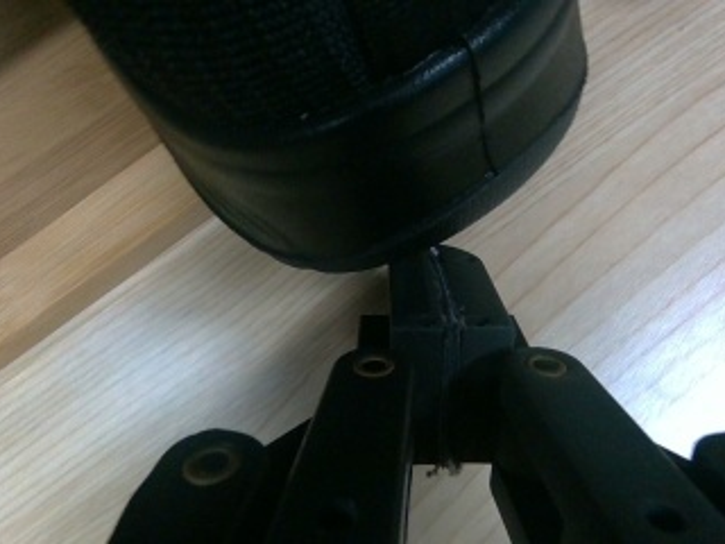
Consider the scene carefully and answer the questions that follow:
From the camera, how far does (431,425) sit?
0.265 feet

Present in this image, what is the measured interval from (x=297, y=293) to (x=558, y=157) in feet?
0.24

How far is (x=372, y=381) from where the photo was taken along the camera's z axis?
7.0 centimetres

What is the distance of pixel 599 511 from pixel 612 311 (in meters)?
0.07

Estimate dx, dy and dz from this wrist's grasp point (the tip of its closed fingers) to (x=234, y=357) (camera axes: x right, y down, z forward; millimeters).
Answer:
(-47, 14, 12)

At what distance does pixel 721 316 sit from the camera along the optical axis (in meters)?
0.11

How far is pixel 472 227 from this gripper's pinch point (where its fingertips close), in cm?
2.4

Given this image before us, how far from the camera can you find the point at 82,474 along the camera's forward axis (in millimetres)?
125

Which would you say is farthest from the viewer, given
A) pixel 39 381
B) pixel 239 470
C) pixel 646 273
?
pixel 39 381

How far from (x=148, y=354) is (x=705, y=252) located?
139mm

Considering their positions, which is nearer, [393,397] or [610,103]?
[393,397]

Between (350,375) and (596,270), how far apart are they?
0.07 meters

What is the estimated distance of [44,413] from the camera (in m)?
0.13

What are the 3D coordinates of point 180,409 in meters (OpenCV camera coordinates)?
(-0.045, 0.034, 0.124)

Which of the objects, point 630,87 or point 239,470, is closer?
point 239,470

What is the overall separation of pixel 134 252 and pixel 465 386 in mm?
92

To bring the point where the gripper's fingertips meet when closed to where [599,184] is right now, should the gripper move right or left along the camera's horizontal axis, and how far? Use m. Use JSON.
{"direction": "right", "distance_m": 0.043}

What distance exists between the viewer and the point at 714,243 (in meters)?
0.11

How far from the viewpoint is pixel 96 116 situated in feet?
0.46

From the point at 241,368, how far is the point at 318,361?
0.02m

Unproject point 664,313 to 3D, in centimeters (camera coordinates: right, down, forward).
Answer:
(7.0, 1.0, 11.0)

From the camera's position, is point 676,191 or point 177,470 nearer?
point 177,470

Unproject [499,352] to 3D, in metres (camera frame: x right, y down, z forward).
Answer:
(0.022, 0.013, 0.077)

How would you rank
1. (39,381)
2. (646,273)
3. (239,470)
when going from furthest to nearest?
1. (39,381)
2. (646,273)
3. (239,470)

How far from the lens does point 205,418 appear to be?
0.403 feet

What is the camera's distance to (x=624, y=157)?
4.66 inches

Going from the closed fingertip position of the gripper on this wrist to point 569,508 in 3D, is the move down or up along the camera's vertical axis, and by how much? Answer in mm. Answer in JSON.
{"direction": "down", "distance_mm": 18}
